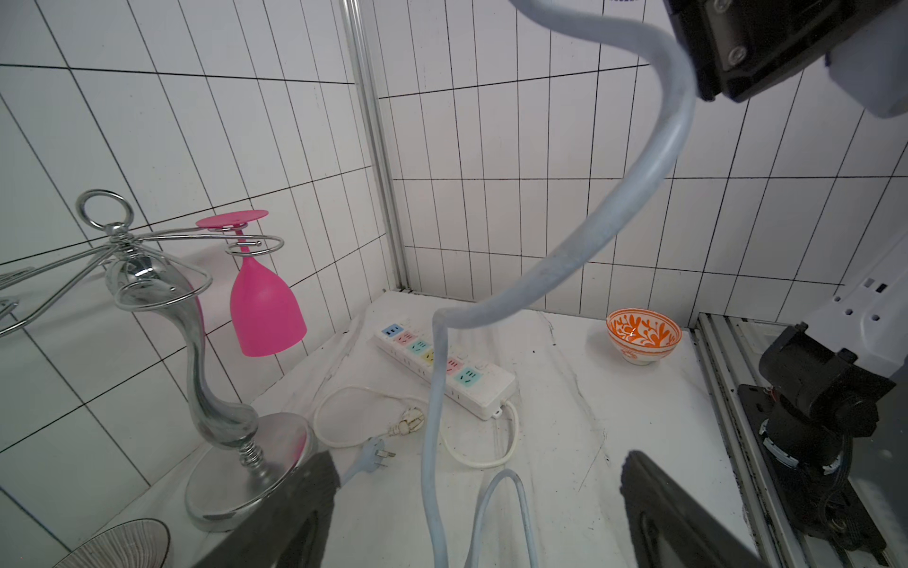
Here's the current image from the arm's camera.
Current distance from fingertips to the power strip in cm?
about 39.7 cm
